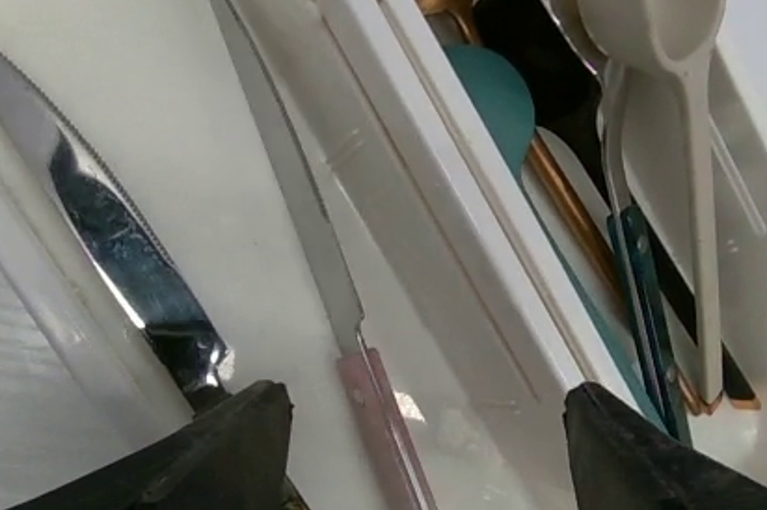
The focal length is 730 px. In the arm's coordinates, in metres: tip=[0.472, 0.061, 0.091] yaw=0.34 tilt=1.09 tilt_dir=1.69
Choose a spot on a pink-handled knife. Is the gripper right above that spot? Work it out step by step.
Pink-handled knife: at (362, 369)
Where the gripper would land: (340, 404)
Gap right in the image ≈ 0.005 m
Gap up in the image ≈ 0.010 m
Image right, in the arm's axes = (cos(yaw), sin(yaw)) = (cos(0.34), sin(0.34)) = (0.943, 0.333)
Image up, in the arm's axes = (-sin(yaw), cos(yaw)) = (-0.333, 0.943)
Move = gap right · image right + gap up · image up = 0.005 · (0.943, 0.333) + 0.010 · (-0.333, 0.943) = (0.001, 0.011) m
New position = tip + move = (0.472, 0.061) + (0.001, 0.011) = (0.473, 0.072) m
Length of the move = √(0.001² + 0.011²) = 0.011 m
Lined up (within 0.02 m)? 0.011 < 0.02, so yes
